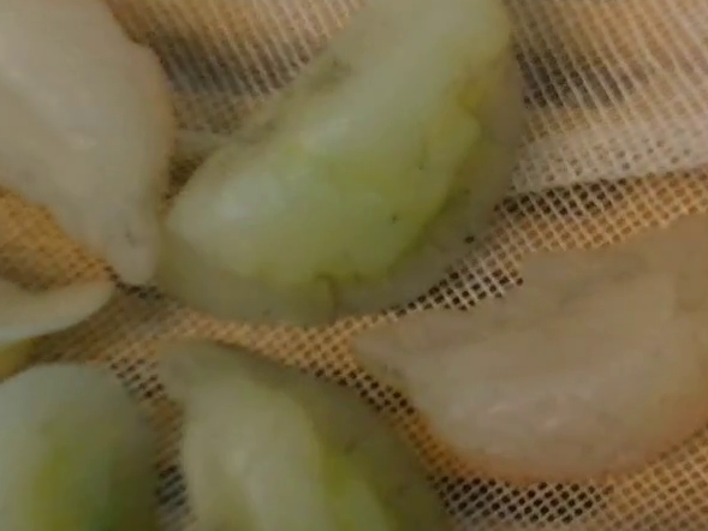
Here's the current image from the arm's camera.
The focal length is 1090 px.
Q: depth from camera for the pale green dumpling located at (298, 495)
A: 4 inches.
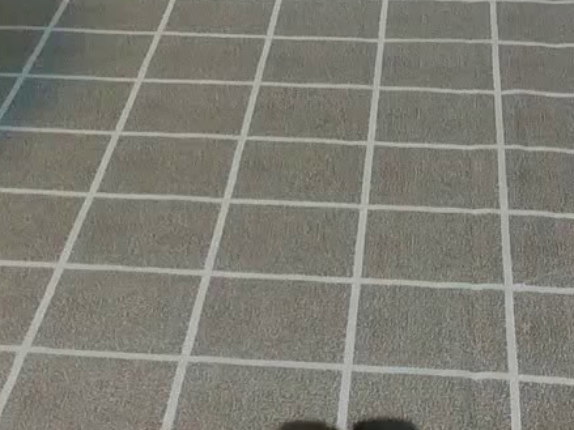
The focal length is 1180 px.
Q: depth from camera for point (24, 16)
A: 21 inches.
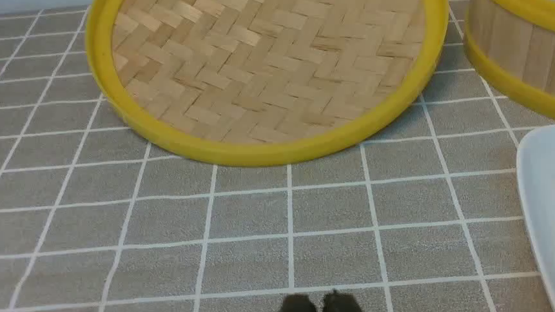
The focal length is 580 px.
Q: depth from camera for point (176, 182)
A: 14 inches.
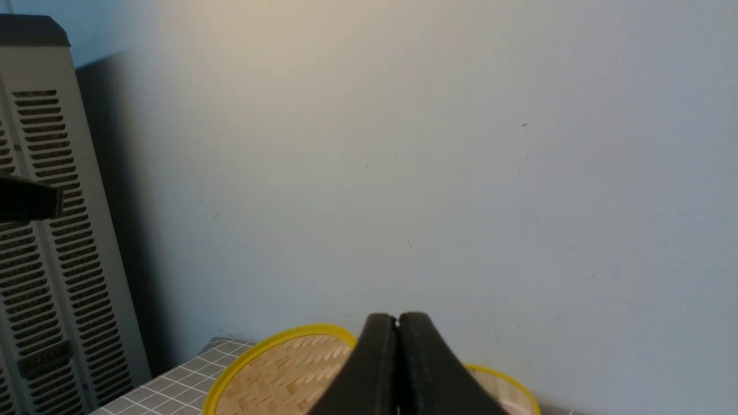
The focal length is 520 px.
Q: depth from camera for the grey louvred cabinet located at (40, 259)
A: 43 inches.
